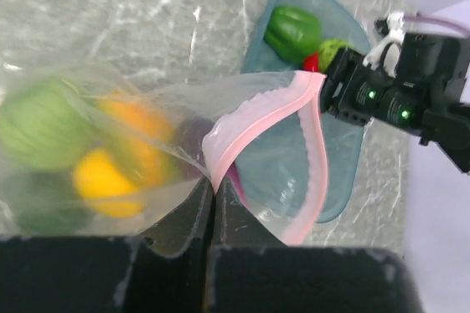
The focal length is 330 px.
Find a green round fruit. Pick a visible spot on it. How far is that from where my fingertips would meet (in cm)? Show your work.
Where the fingertips would meet: pixel (218, 182), depth: about 14.9 cm
Green round fruit: pixel (38, 145), depth: about 33.1 cm
Ahead = object depth - fingertip depth = 33.1 - 14.9 = 18.2 cm
Right of the fingertips: about -19.1 cm
Down from the fingertips: about -1.6 cm
Straight-line distance = sqrt(ahead^2 + right^2 + down^2) = sqrt(18.2^2 + (-19.1)^2 + (-1.6)^2) = 26.4 cm
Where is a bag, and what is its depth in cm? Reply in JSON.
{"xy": [79, 118], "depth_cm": 34.8}
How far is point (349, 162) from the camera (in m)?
0.661
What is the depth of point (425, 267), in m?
0.760
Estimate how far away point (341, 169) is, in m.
0.647
